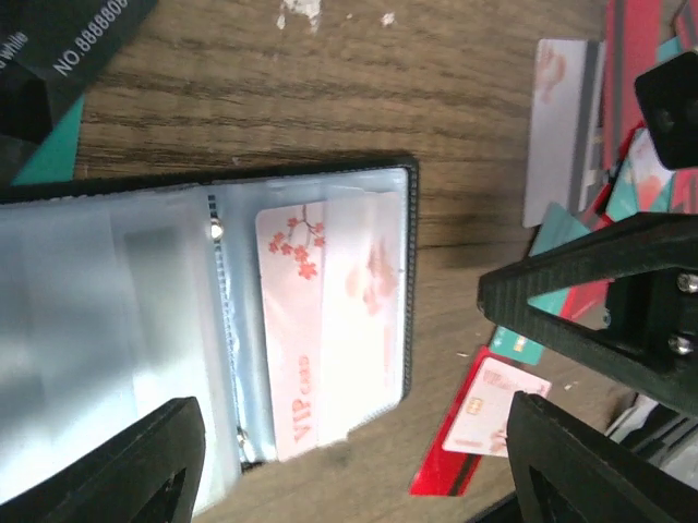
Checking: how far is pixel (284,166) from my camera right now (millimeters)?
I'd estimate 132 mm.
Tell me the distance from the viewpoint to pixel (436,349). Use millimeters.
The depth is 199 mm.
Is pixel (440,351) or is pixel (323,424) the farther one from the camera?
I think pixel (440,351).
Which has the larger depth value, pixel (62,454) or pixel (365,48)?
The more distant is pixel (365,48).
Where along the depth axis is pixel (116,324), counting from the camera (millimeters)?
Roughly 101 mm.
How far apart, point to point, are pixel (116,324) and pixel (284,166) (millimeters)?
Just about 65 mm.
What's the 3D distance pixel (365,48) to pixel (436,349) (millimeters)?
Around 130 mm.
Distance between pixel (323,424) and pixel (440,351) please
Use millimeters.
74 mm
